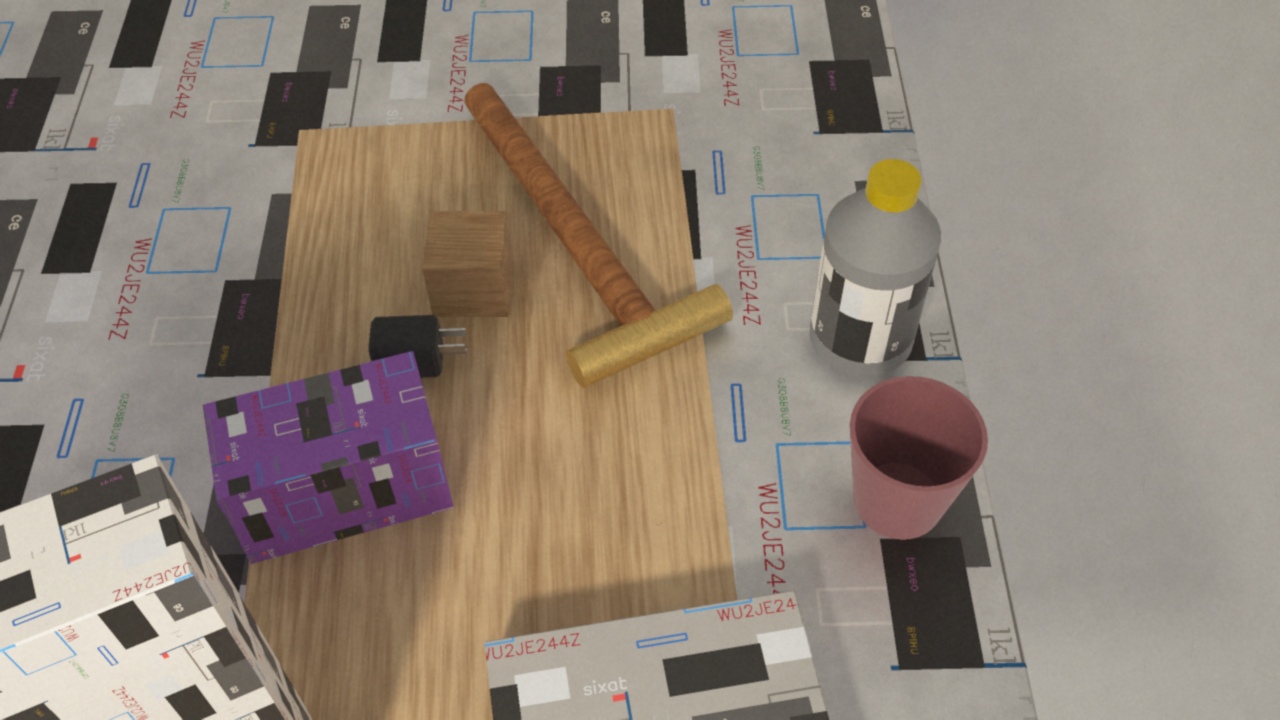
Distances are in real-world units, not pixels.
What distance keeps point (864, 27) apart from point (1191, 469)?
1.101 m

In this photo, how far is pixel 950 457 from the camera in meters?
0.757

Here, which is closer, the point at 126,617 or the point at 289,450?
the point at 126,617

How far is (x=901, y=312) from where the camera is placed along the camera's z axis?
78.3 centimetres

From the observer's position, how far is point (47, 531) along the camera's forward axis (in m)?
0.449

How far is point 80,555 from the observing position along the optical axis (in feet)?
1.455

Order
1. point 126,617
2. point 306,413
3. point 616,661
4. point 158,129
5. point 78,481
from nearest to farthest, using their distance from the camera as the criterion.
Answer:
point 126,617
point 616,661
point 306,413
point 78,481
point 158,129

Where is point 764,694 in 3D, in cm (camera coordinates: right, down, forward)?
(6.4, 17.3, 66.7)

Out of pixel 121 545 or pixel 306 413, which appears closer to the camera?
pixel 121 545

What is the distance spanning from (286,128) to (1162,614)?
52.01 inches

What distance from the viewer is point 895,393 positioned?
2.446 feet

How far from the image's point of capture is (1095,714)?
1.636 meters

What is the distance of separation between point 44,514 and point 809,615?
1.399ft

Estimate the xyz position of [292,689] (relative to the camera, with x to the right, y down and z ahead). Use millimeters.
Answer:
(-172, 163, 636)

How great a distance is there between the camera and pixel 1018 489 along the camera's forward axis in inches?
72.11

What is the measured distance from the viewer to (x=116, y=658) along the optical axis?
0.456 meters

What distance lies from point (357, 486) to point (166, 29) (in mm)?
515
